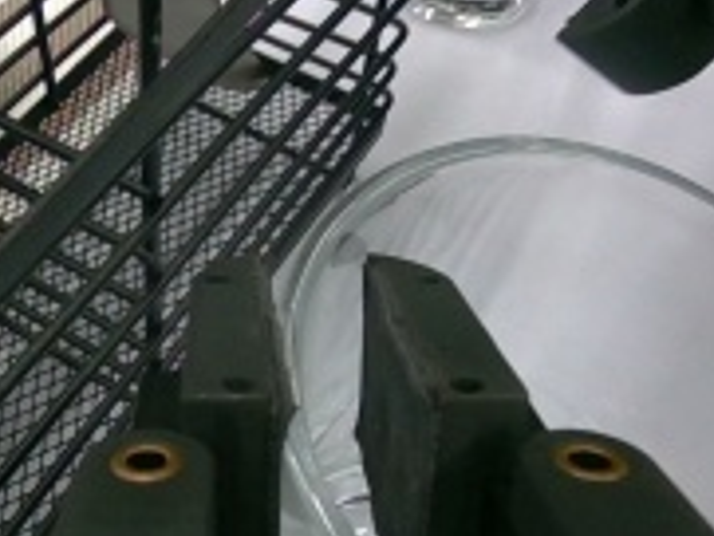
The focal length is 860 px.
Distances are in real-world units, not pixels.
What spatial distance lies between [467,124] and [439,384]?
0.706 ft

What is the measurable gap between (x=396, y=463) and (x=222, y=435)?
2.1cm

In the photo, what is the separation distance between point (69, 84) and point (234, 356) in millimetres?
197

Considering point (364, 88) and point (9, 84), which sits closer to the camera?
point (364, 88)

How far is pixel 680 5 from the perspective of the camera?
0.143 metres

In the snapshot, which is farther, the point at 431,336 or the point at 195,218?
the point at 195,218

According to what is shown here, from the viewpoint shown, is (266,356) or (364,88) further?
(364,88)

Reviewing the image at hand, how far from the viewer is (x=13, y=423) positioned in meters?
0.192

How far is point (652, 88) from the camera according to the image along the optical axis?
15.6 centimetres

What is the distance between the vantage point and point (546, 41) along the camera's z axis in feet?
1.043

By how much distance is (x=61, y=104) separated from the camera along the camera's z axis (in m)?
0.259

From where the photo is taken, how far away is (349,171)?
0.739 ft

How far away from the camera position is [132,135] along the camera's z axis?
0.095 m

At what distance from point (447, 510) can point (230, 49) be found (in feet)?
0.201

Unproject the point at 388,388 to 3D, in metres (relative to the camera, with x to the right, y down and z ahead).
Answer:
(0.003, 0.013, 0.093)

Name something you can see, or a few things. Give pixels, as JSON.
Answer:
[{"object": "glass", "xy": [672, 333]}]

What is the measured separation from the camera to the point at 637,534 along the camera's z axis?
65mm

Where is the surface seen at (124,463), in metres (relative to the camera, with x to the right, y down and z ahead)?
(-0.020, 0.017, 0.071)
